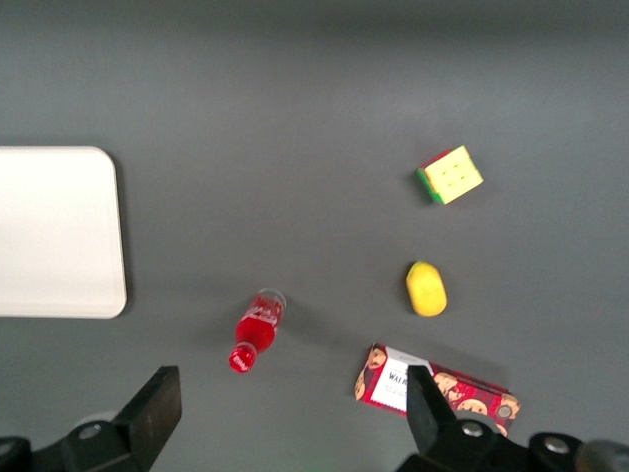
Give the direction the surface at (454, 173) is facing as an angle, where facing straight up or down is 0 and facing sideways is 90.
3°.

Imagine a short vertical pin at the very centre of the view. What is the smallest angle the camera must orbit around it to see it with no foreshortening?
80°.

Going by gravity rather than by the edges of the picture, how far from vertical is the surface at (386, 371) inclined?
88°.

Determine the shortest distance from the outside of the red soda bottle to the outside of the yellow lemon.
0.182 metres.

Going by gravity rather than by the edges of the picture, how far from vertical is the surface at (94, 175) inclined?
90°.

